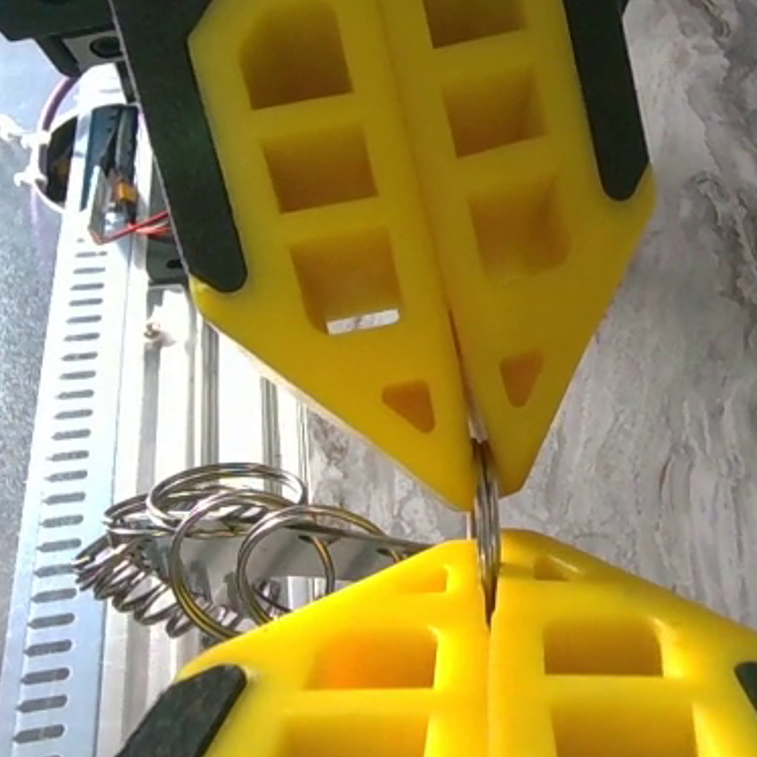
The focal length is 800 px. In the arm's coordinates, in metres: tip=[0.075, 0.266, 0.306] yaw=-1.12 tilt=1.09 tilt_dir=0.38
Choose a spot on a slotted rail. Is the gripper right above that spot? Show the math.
Slotted rail: pixel (82, 398)
Spot straight below the gripper: below the picture
Gap right in the picture ≈ -0.169 m
Gap up in the picture ≈ 0.165 m
Picture right, in the arm's axes = (cos(yaw), sin(yaw)) = (cos(-1.12), sin(-1.12)) = (0.436, -0.900)
Picture up, in the arm's axes = (-sin(yaw), cos(yaw)) = (0.900, 0.436)
Move = gap right * picture right + gap up * picture up = -0.169 * (0.436, -0.900) + 0.165 * (0.900, 0.436) = (0.075, 0.224) m
Goal = tip + move = (0.075, 0.266) + (0.075, 0.224) = (0.150, 0.490) m
Distance to move = sqrt(0.075^2 + 0.224^2) = 0.236 m
Lined up (within 0.02 m)? 0.236 >= 0.02, so no
